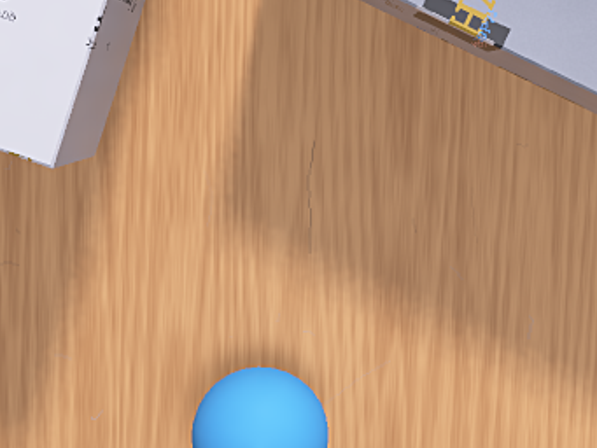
Q: camera to the ball at (259, 434) distance pls
A: 43.3 centimetres.
Q: Which is the closer of the two, the spot at (477, 7) or the spot at (557, 119)?
A: The spot at (477, 7).
Q: Say the depth of the spot at (438, 179).
A: 46.7 centimetres.
Q: what is distance of the spot at (478, 27) to the camera
A: 39.3 centimetres.
Q: Distance of the spot at (573, 97) from the lens?
A: 44.0 centimetres.
Q: What is the Euclidean distance between the spot at (478, 27) and the ball at (259, 434)?
A: 13.7 centimetres.
